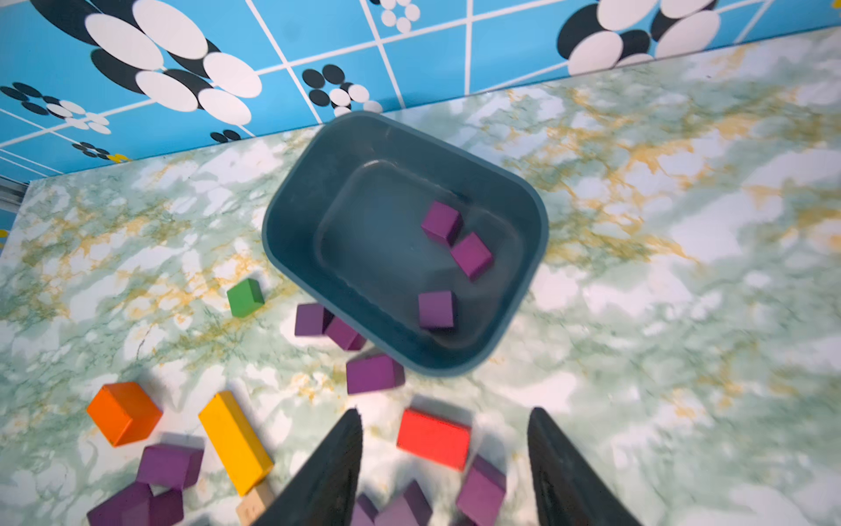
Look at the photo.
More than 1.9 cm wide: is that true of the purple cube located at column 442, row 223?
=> yes
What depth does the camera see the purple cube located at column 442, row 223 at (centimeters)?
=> Somewhere near 27.8 cm.
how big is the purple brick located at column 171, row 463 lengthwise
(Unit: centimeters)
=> Roughly 5.8 cm.
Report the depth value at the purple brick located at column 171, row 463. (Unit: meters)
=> Approximately 0.281 m.
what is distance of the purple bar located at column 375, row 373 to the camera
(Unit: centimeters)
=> Looks like 26.5 cm.
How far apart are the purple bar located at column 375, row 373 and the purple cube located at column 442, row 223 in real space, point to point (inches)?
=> Estimated: 5.6 in.
